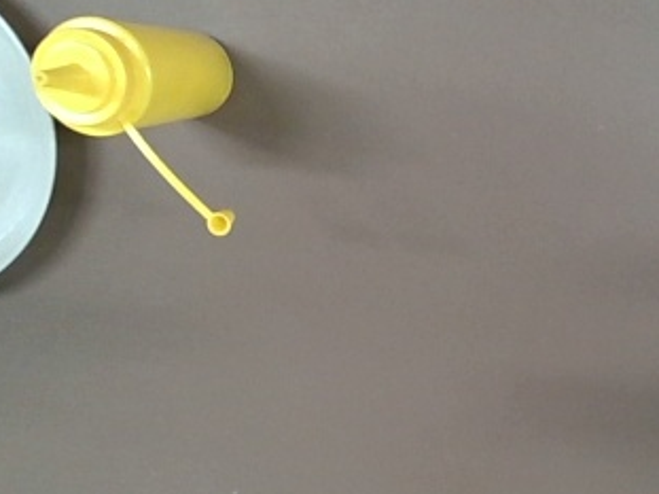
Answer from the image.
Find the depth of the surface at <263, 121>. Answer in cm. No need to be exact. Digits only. 48
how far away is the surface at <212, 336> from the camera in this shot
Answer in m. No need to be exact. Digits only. 0.52
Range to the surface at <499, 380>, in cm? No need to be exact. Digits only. 50
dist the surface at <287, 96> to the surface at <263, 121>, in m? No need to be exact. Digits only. 0.02
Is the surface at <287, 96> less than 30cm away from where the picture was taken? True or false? False
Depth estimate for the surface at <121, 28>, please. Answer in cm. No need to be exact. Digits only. 35
